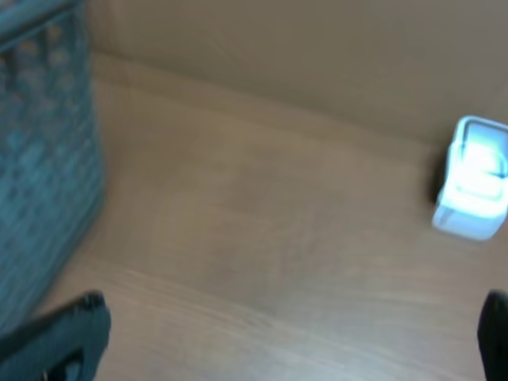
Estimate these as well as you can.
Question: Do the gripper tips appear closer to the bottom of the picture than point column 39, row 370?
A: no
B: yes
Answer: A

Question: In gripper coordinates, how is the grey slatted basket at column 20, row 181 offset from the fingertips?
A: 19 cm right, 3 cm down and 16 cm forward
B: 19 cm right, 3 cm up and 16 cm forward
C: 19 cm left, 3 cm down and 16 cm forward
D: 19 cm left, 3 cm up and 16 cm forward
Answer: C

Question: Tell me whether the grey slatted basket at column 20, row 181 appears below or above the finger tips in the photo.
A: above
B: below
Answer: A

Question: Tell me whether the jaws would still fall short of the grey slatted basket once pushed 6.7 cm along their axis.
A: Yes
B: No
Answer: A

